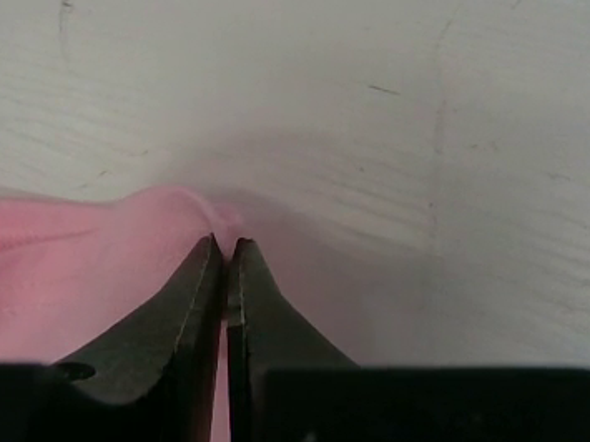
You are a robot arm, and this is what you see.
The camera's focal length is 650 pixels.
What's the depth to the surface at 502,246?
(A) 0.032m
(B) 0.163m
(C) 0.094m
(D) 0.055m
B
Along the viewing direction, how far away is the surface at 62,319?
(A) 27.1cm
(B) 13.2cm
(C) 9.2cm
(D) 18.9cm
D
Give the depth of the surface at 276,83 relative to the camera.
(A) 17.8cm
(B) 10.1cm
A
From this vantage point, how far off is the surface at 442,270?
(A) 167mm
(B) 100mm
A
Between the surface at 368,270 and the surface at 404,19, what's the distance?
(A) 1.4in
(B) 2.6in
B
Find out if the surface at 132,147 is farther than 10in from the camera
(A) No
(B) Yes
A
